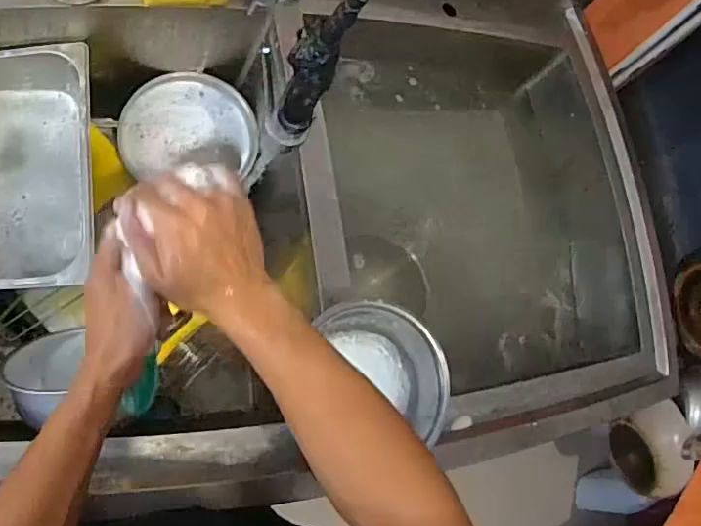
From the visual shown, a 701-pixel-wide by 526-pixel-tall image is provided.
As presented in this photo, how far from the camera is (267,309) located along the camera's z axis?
1.438 ft

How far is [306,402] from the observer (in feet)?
1.411

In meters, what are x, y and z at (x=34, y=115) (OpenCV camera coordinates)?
(-0.433, -0.209, 0.734)

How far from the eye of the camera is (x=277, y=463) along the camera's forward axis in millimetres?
605

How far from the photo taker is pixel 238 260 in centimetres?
43.8

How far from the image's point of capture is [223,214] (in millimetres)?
431

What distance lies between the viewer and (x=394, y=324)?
636 millimetres

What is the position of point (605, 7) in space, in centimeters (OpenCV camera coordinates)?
(52.7, -45.7, 101.2)

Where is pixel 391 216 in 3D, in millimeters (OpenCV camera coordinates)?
(68, -73, 974)

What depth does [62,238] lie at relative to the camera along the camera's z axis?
72.7cm

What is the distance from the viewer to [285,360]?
43.0cm

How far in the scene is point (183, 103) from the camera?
82.1 centimetres
